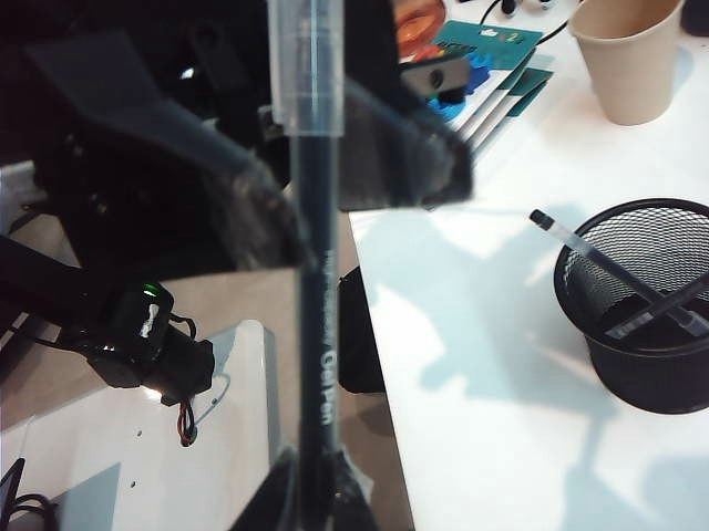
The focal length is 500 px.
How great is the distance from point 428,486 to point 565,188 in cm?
26.0

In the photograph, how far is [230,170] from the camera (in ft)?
0.276

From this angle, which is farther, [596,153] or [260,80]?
[596,153]

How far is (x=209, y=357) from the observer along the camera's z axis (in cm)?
51.2

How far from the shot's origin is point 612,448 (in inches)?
11.96

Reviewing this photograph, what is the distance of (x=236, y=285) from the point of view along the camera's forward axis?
1.809 metres

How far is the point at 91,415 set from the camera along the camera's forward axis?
562 millimetres

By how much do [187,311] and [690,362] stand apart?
5.950ft

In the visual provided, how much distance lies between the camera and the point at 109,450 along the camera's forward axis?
51.7 centimetres

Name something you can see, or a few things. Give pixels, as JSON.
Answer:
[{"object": "pen container", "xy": [648, 366]}]

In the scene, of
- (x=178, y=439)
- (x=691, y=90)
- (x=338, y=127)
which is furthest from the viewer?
(x=178, y=439)

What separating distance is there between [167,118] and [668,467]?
31.6cm

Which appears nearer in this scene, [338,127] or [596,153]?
[338,127]

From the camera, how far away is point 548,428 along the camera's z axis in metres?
0.327

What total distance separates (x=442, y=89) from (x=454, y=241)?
274 millimetres

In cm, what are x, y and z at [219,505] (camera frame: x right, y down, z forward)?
(-11.6, 20.0, 41.8)

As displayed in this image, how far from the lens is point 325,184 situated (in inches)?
3.18

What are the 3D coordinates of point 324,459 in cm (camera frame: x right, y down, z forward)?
(-0.7, 3.5, 9.0)
